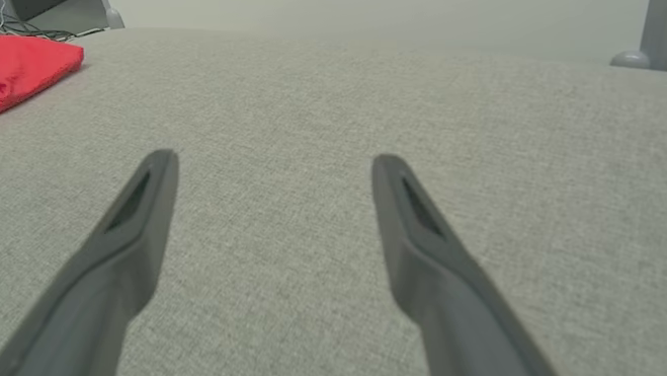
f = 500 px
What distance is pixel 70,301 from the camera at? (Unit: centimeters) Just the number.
6.8

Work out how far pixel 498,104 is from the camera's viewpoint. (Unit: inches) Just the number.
12.0

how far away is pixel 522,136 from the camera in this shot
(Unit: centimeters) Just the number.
27.3

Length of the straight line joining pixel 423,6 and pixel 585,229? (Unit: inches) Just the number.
20.3

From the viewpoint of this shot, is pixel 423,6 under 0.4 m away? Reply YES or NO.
NO.

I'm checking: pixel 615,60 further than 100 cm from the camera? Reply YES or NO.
NO.

